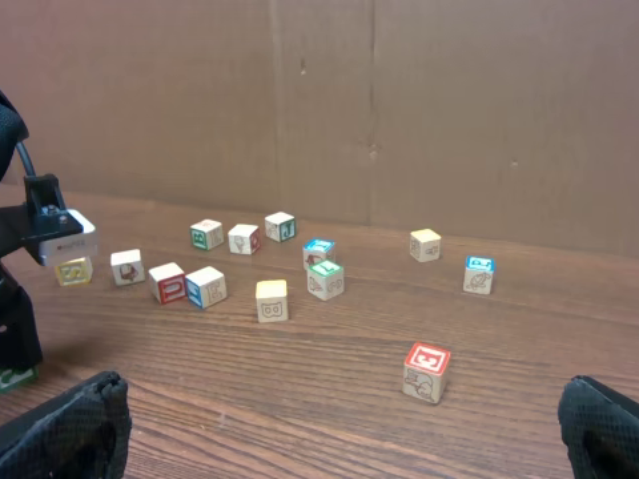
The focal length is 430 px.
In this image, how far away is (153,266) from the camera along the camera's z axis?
55.8cm

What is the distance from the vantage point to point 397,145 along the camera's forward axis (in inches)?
23.27

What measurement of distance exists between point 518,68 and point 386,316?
1.104 feet

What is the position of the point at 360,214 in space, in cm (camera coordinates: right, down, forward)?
(6.3, -3.7, 65.5)

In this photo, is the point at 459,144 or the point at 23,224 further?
the point at 459,144

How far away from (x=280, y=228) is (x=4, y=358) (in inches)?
13.09

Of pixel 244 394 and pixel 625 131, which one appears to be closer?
pixel 244 394

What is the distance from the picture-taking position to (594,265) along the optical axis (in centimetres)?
51.6

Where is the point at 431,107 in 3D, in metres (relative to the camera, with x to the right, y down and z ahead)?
(0.148, -0.173, 0.553)

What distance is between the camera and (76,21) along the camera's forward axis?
0.724 meters

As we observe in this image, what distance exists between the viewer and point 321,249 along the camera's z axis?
0.512 meters

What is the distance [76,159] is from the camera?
0.860m

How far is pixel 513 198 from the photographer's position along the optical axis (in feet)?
1.842

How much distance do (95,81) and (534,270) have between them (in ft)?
2.479

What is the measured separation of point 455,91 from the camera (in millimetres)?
535

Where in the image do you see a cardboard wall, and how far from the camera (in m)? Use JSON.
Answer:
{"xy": [466, 108], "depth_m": 0.539}

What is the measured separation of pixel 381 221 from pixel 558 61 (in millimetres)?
308

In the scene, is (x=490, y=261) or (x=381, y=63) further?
(x=381, y=63)
